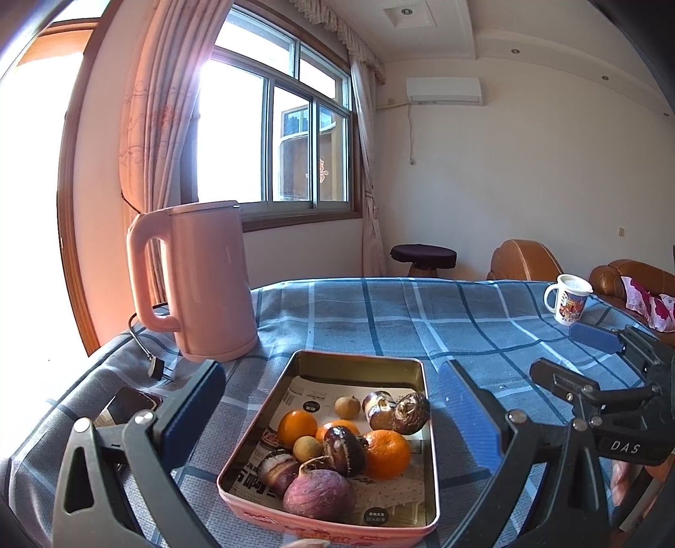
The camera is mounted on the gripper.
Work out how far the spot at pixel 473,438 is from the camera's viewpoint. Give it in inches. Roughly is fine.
Estimated at 3 in.
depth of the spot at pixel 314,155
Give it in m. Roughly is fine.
Roughly 1.76 m.
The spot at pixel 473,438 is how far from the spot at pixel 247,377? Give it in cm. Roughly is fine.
Roughly 29 cm in a straight line.
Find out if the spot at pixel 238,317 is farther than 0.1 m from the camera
yes
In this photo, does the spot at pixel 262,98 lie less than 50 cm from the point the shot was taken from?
no
